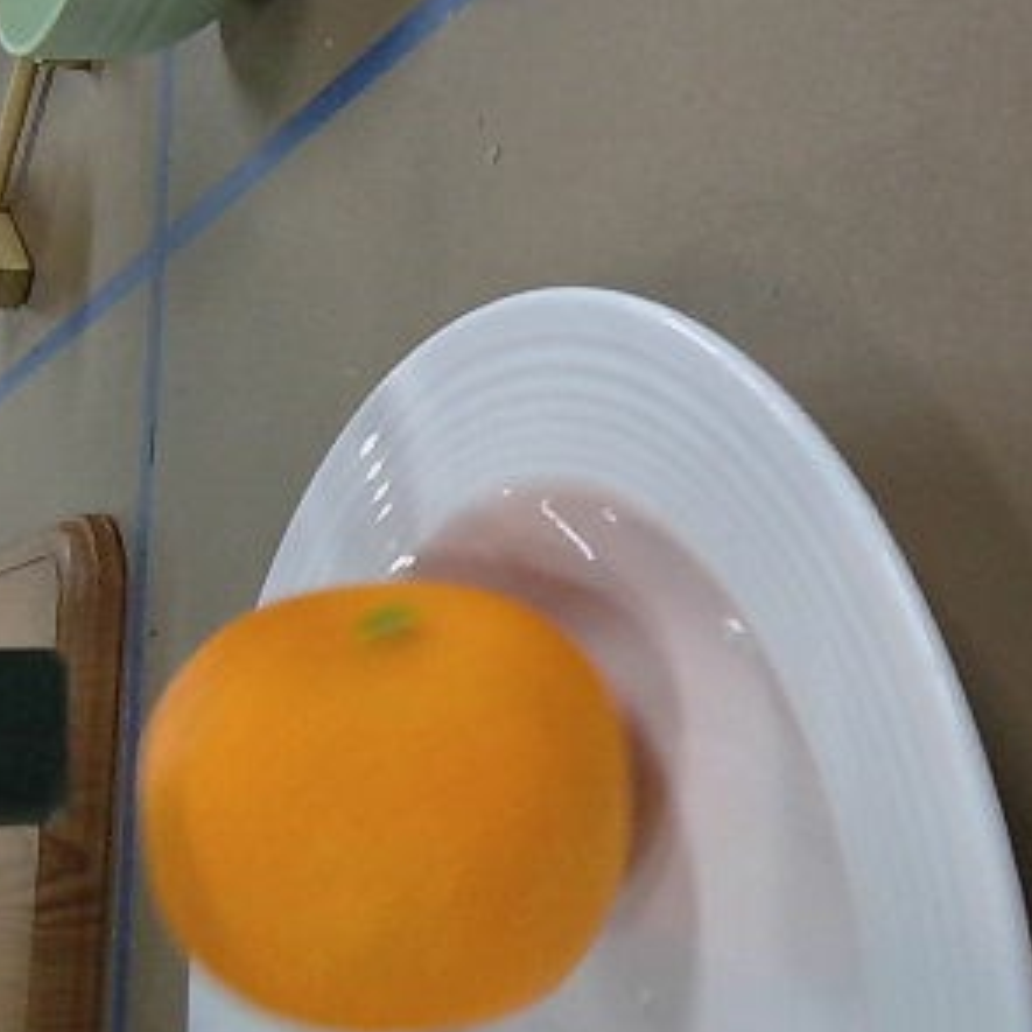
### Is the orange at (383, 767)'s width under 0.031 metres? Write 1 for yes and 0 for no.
0

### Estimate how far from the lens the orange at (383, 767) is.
0.235 metres

